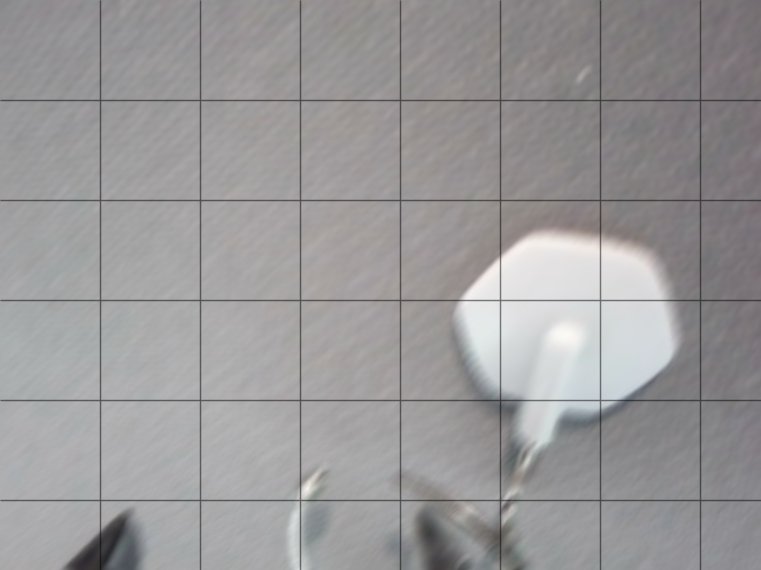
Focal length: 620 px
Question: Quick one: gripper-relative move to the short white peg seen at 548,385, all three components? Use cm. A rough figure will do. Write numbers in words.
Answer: Right: four centimetres, up: two centimetres, forward: one centimetre.

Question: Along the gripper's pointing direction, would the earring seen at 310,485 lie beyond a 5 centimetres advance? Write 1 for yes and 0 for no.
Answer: 0

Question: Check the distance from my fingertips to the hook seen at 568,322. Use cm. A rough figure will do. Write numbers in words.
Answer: Five centimetres.

